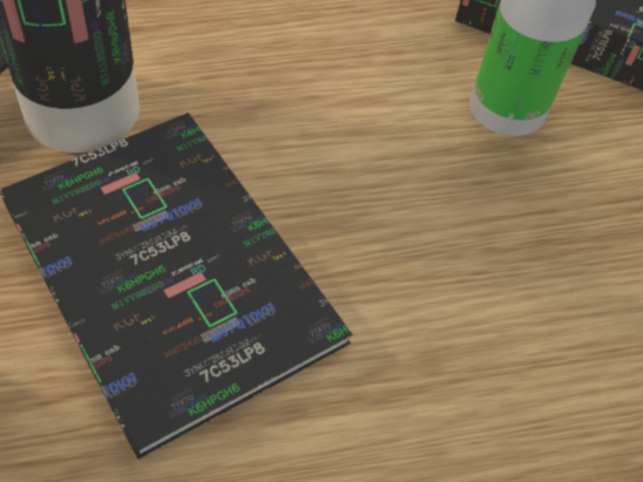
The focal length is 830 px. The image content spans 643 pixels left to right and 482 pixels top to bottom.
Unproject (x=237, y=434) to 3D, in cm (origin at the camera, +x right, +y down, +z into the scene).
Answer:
(-4.3, 9.8, 42.1)

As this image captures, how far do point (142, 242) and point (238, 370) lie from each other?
9.8 centimetres

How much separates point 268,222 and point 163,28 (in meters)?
0.195

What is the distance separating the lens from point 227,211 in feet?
1.600

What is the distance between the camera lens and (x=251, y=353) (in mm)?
436

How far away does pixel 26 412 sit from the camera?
1.369 feet

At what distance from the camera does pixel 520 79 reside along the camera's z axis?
516 mm

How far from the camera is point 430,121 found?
557 mm

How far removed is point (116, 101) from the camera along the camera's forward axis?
0.502 m

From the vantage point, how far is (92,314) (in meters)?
0.441

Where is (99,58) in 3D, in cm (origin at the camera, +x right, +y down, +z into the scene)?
(-12.7, -10.5, 46.5)

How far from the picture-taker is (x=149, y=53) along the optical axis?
1.885 feet
